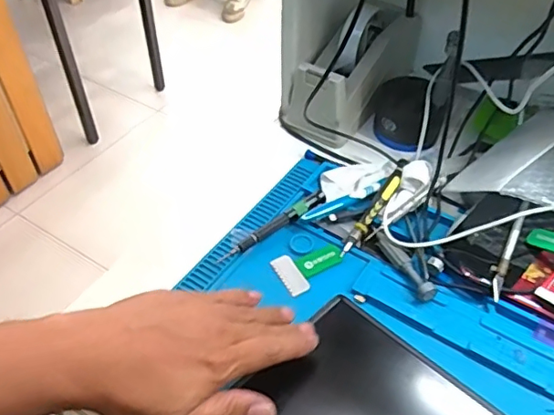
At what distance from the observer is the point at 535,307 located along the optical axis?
46.9 centimetres

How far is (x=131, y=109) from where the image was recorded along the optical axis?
1891mm

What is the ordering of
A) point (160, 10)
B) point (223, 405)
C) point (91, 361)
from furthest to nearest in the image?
point (160, 10) > point (223, 405) > point (91, 361)

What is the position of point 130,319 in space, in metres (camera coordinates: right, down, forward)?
(-0.097, 0.074, 0.355)

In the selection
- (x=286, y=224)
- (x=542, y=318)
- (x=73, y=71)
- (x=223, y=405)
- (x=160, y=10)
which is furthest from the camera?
(x=160, y=10)

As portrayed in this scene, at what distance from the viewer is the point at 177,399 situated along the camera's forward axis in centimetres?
34.4

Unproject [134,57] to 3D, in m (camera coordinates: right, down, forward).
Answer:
(-0.565, -0.594, 2.146)

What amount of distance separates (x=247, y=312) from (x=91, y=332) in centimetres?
12.8

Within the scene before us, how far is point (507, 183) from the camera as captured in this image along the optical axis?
1.627ft

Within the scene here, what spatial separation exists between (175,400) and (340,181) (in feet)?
1.026

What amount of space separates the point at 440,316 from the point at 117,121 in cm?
159.0

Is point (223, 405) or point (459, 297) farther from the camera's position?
point (459, 297)

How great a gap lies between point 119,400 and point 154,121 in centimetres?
166.4

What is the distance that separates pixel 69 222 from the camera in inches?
64.96

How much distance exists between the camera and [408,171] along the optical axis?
553 millimetres

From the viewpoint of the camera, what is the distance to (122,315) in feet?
1.176

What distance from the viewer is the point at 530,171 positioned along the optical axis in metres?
0.506

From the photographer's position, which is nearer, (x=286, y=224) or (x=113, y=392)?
(x=113, y=392)

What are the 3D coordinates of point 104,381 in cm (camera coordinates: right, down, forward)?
(-10.6, 10.7, 33.1)

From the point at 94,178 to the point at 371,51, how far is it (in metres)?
1.289

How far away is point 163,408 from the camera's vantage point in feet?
1.116

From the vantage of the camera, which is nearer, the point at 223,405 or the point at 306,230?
the point at 223,405

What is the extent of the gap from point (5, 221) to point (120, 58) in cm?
87.9
